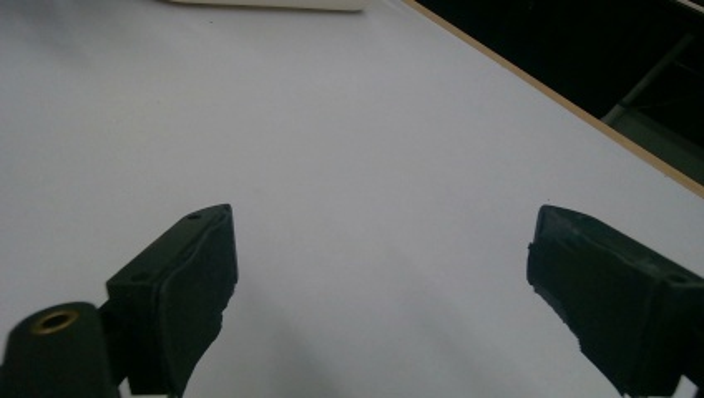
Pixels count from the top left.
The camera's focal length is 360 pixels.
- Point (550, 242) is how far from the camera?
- It's 8.9 cm away.
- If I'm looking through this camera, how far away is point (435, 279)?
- 17.7 cm, roughly.
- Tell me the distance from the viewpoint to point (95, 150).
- The camera is 17.1 cm from point (95, 150).
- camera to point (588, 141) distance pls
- Somewhere near 34.3 cm.
